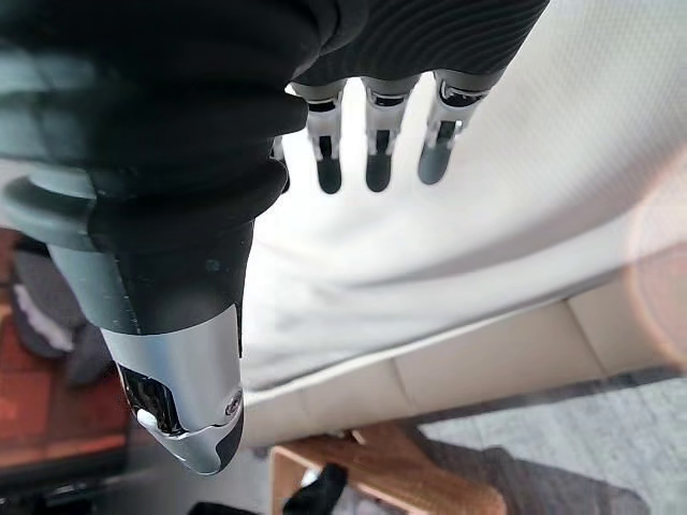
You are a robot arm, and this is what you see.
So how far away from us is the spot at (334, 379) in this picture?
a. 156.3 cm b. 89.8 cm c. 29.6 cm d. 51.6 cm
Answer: d
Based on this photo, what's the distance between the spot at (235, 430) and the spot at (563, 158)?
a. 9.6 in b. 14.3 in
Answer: a
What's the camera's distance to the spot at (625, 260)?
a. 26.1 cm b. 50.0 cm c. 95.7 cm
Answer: a
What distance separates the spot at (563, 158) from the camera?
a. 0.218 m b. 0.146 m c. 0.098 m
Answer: a
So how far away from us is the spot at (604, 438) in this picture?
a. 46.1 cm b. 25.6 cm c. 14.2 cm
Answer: a
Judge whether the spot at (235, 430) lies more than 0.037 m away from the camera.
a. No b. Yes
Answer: b
